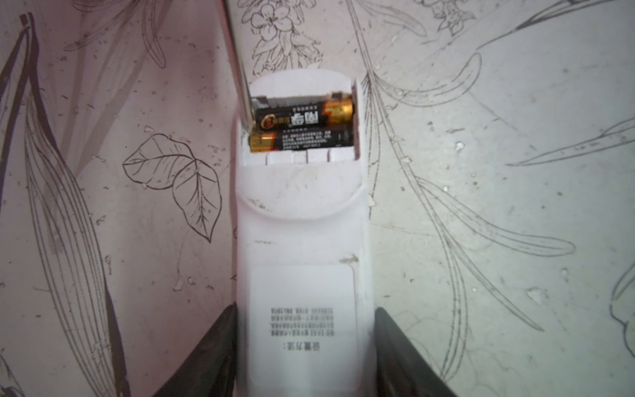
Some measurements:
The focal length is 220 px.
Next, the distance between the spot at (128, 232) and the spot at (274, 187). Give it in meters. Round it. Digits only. 0.09
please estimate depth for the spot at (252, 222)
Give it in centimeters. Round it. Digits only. 9
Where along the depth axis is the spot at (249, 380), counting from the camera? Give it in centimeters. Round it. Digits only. 8
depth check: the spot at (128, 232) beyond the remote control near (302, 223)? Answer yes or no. yes
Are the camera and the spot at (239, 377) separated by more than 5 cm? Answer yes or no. yes
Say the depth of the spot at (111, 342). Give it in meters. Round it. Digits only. 0.11
